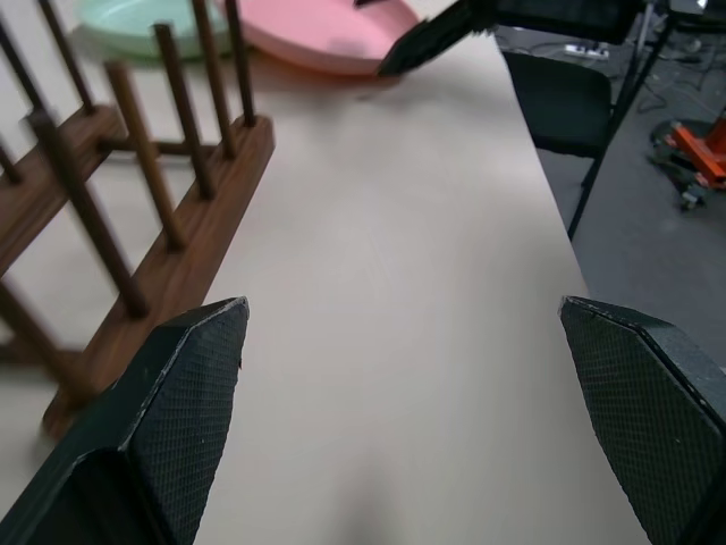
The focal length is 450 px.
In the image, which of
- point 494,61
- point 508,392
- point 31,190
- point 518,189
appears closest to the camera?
point 508,392

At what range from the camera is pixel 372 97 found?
1.120ft

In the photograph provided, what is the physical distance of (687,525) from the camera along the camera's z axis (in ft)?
0.204

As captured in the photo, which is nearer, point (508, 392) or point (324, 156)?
point (508, 392)

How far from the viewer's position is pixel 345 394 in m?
0.165

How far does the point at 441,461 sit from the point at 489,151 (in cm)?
21.1

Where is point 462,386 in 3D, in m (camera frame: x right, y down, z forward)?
(0.038, 0.042, 0.169)

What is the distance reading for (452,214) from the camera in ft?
0.800

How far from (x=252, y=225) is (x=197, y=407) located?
6.58 inches

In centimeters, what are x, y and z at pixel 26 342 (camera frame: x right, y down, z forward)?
(-8.4, 1.7, 11.1)

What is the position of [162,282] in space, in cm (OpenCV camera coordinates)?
(-7.8, 0.3, 17.4)

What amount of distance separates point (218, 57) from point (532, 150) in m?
0.203

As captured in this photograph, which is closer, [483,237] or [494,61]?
[483,237]

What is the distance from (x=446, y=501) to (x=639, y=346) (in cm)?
9.1

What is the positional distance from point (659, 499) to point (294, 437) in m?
0.111

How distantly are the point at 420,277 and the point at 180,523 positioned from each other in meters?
0.157

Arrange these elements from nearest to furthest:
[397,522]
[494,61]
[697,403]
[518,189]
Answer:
[697,403]
[397,522]
[518,189]
[494,61]

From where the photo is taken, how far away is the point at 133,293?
0.154 metres

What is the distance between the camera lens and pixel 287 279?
20.5 cm

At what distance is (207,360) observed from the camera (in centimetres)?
7.9

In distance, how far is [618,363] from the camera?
79 millimetres

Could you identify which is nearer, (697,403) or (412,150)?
(697,403)

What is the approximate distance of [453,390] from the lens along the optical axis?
0.550 ft
